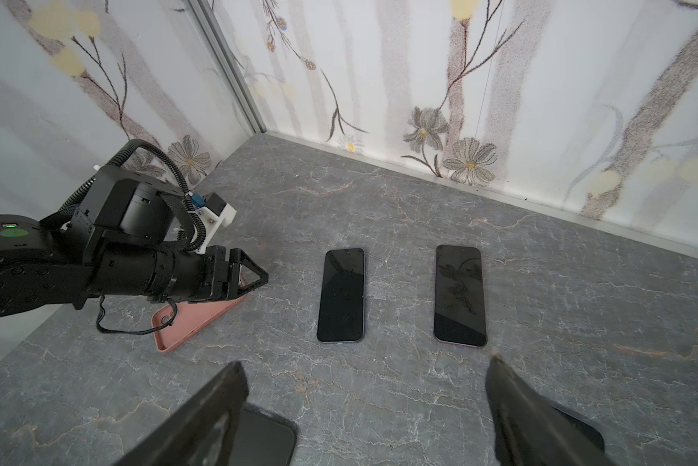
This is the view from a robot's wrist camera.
<question>If the blue phone @ (341, 294) stays put and the purple phone @ (460, 294) is nudged so they separate, which way is the purple phone @ (460, 294) nudged, left or right, as the camera sees it?</question>
<answer>right</answer>
<question>Would lifting the purple phone @ (460, 294) straight up in the picture leave it on the right side of the image?</question>
<answer>yes</answer>
